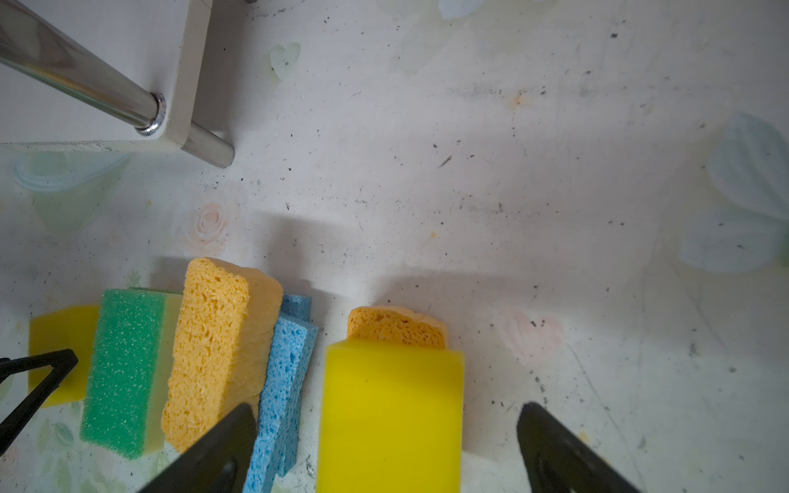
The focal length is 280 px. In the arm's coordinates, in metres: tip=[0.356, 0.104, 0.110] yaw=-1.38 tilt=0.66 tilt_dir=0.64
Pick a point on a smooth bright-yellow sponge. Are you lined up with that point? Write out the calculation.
Smooth bright-yellow sponge: pixel (393, 389)
Spot straight below the gripper: (410, 385)
Gap right in the picture ≈ -0.009 m
Gap up in the picture ≈ -0.002 m
Picture right, in the arm's axes = (cos(yaw), sin(yaw)) = (cos(-1.38), sin(-1.38)) = (0.190, -0.982)
Picture up, in the arm's axes = (-sin(yaw), cos(yaw)) = (0.982, 0.190)
Move = gap right × picture right + gap up × picture up = -0.009 × (0.190, -0.982) + (-0.002) × (0.982, 0.190) = (-0.004, 0.008) m
New position = tip + move = (0.356, 0.104) + (-0.004, 0.008) = (0.352, 0.112) m
Length of the move = √((-0.004)² + 0.008²) = 0.009 m
Lined up (within 0.02 m)? 0.009 < 0.02, so yes
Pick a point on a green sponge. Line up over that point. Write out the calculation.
Green sponge: pixel (138, 314)
Spot straight below the gripper: (410, 385)
Gap right in the picture ≈ -0.223 m
Gap up in the picture ≈ 0.028 m
Picture right, in the arm's axes = (cos(yaw), sin(yaw)) = (cos(-1.38), sin(-1.38)) = (0.190, -0.982)
Picture up, in the arm's axes = (-sin(yaw), cos(yaw)) = (0.982, 0.190)
Move = gap right × picture right + gap up × picture up = -0.223 × (0.190, -0.982) + 0.028 × (0.982, 0.190) = (-0.015, 0.224) m
New position = tip + move = (0.356, 0.104) + (-0.015, 0.224) = (0.341, 0.328) m
Length of the move = √((-0.015)² + 0.224²) = 0.225 m
Lined up already (within 0.02 m)? 0.225 ≥ 0.02, so no
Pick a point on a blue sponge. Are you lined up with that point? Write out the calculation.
Blue sponge: pixel (294, 332)
Spot straight below the gripper: (410, 385)
Gap right in the picture ≈ -0.087 m
Gap up in the picture ≈ 0.017 m
Picture right, in the arm's axes = (cos(yaw), sin(yaw)) = (cos(-1.38), sin(-1.38)) = (0.190, -0.982)
Picture up, in the arm's axes = (-sin(yaw), cos(yaw)) = (0.982, 0.190)
Move = gap right × picture right + gap up × picture up = -0.087 × (0.190, -0.982) + 0.017 × (0.982, 0.190) = (0.000, 0.089) m
New position = tip + move = (0.356, 0.104) + (0.000, 0.089) = (0.356, 0.193) m
Length of the move = √(0.000² + 0.089²) = 0.089 m
Lined up (within 0.02 m)? 0.089 ≥ 0.02, so no
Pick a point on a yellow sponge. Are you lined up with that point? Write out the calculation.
Yellow sponge: pixel (231, 303)
Spot straight below the gripper: (410, 385)
Gap right in the picture ≈ -0.111 m
Gap up in the picture ≈ 0.036 m
Picture right, in the arm's axes = (cos(yaw), sin(yaw)) = (cos(-1.38), sin(-1.38)) = (0.190, -0.982)
Picture up, in the arm's axes = (-sin(yaw), cos(yaw)) = (0.982, 0.190)
Move = gap right × picture right + gap up × picture up = -0.111 × (0.190, -0.982) + 0.036 × (0.982, 0.190) = (0.014, 0.116) m
New position = tip + move = (0.356, 0.104) + (0.014, 0.116) = (0.370, 0.220) m
Length of the move = √(0.014² + 0.116²) = 0.117 m
Lined up (within 0.02 m)? 0.117 ≥ 0.02, so no
